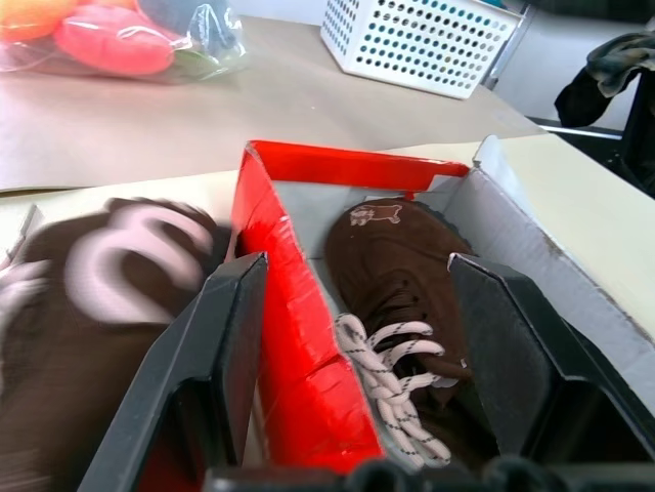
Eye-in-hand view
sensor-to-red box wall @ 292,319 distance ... 135 mm
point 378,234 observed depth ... 212 mm
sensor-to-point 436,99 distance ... 574 mm
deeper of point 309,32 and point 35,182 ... point 309,32
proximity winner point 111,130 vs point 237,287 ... point 237,287
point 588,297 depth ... 188 mm
